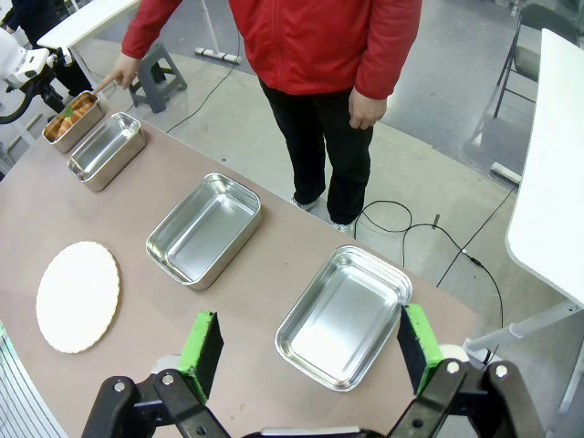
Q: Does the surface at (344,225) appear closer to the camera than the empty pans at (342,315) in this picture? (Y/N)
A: N
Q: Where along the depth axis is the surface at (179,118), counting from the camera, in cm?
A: Its depth is about 206.6 centimetres.
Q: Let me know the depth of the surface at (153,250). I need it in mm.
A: That's 516 millimetres.
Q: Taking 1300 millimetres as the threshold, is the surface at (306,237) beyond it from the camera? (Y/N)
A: N
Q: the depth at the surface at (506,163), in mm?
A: The depth is 1624 millimetres.
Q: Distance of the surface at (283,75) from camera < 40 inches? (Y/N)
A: Y
